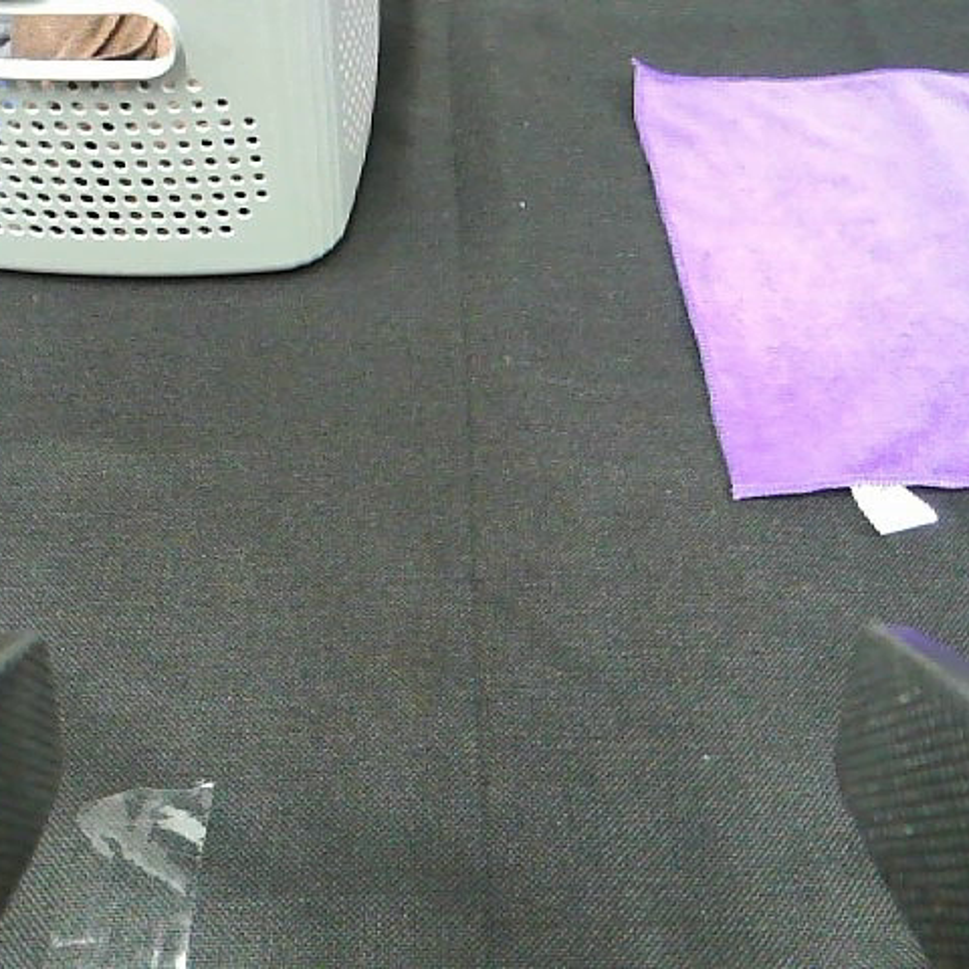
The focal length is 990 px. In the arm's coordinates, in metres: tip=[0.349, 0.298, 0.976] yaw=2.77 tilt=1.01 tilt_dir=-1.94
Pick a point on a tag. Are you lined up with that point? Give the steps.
Tag: pixel (895, 509)
Where the gripper would land if it went straight down: below the image
Offset right in the image ~ 0.184 m
Offset up in the image ~ 0.173 m
Image right, in the arm's axes = (cos(yaw), sin(yaw)) = (cos(2.77), sin(2.77)) = (-0.932, 0.363)
Image up, in the arm's axes = (-sin(yaw), cos(yaw)) = (-0.363, -0.932)
Move = offset right * image right + offset up * image up = 0.184 * (-0.932, 0.363) + 0.173 * (-0.363, -0.932) = (-0.234, -0.094) m
Target = tip + move = (0.349, 0.298) + (-0.234, -0.094) = (0.115, 0.204) m
Distance to move = sqrt((-0.234)**2 + (-0.094)**2) = 0.252 m
Lined up (within 0.02 m)? 0.252 >= 0.02, so no
